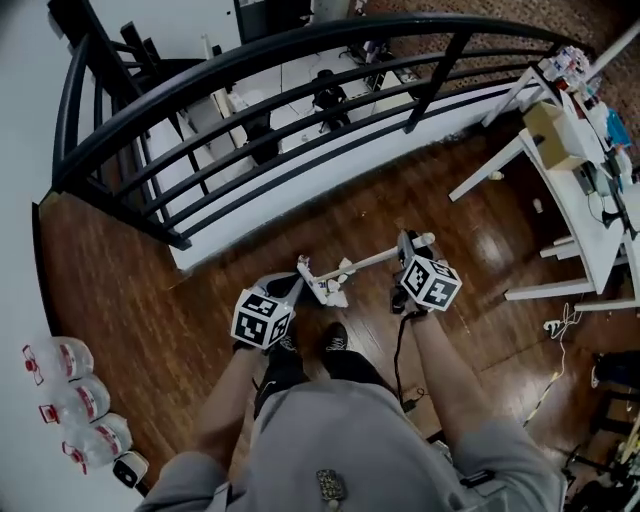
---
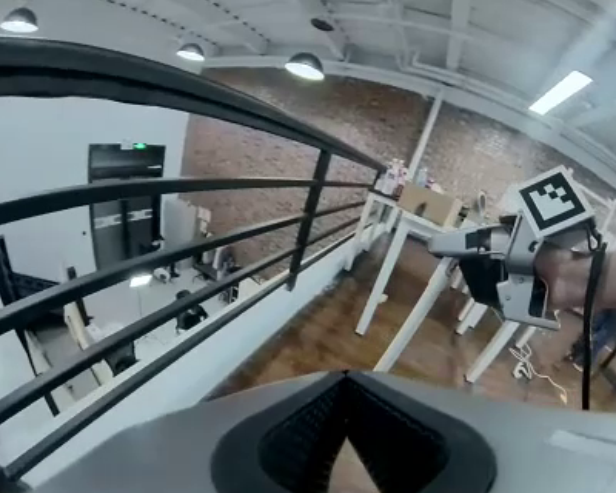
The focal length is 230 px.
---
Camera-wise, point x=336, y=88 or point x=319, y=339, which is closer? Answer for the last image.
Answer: Point x=319, y=339.
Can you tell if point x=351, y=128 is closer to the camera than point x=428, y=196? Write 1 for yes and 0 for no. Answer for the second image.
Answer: 0
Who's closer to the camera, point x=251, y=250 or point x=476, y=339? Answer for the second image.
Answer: Point x=476, y=339.
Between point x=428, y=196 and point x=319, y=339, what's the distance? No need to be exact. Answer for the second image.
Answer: 0.9 meters.
